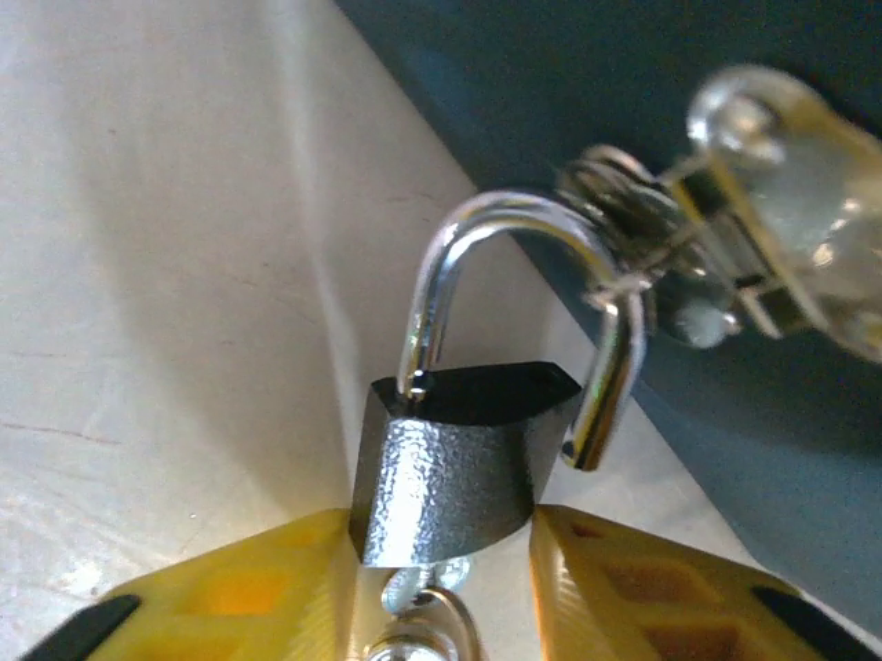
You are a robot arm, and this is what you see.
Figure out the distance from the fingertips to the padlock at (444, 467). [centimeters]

2.8cm

